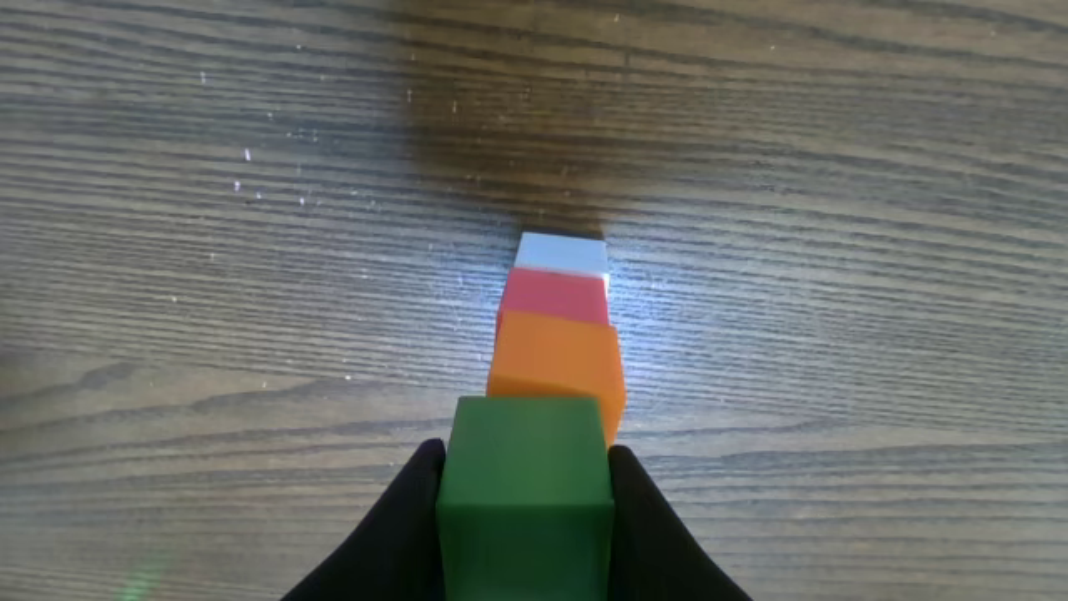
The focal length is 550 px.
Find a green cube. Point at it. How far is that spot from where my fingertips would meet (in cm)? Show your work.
Where the fingertips would meet: pixel (533, 474), depth ≈ 9.9 cm
Green cube: pixel (524, 498), depth ≈ 7.9 cm
Ahead = object depth − fingertip depth = 7.9 − 9.9 = -2.0 cm
Right of the fingertips ≈ -0.1 cm
Down from the fingertips ≈ -0.3 cm
Total distance = √(ahead² + right² + down²) = √((-2.0)² + (-0.1)² + (-0.3)²) = 2.0 cm
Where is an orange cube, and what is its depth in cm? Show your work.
Pixel: (554, 353)
Edges: (493, 362), (624, 388)
Span in pixels = √((624 − 493)² + (388 − 362)²) = 134 px
Actual span ≈ 2.6 cm
Distance from the camera = focal length × actual span ÷ span in pixels = 550 × 2.6 ÷ 134 = 10.7 cm
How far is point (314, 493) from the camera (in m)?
0.222
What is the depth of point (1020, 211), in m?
0.157
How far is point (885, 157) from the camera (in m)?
0.153
